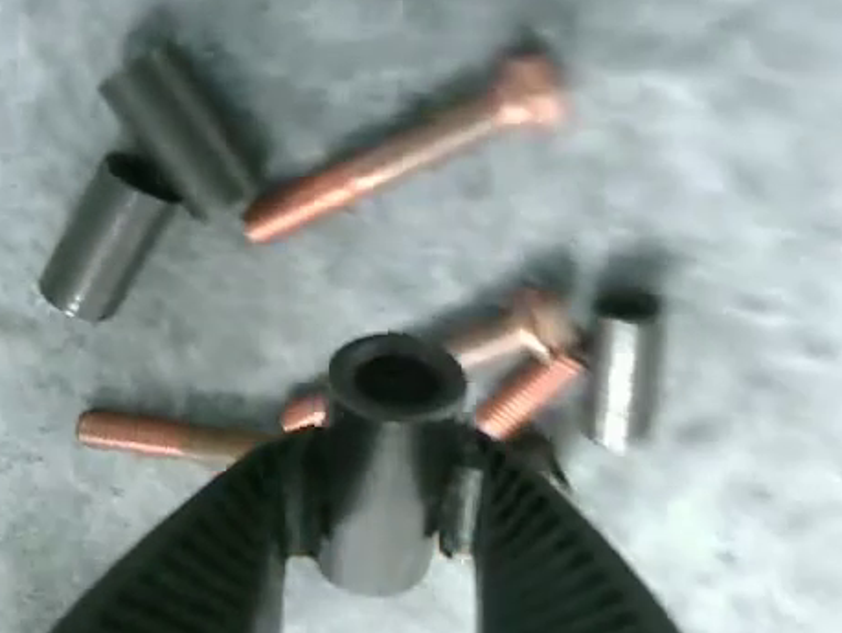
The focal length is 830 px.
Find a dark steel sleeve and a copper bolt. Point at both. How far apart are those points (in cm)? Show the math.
Dark steel sleeve: at (122, 212), depth: about 17.1 cm
Copper bolt: at (523, 96), depth: about 16.1 cm
Offset across the image: about 8.4 cm
Depth offset = 17.1 - 16.1 = 1.0 cm
Distance = sqrt(offset across the image^2 + depth offset^2) = sqrt(8.4^2 + 1.0^2) = 8.5 cm
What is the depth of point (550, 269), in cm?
19.0
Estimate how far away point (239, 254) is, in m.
0.189
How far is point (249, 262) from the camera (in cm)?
19.0
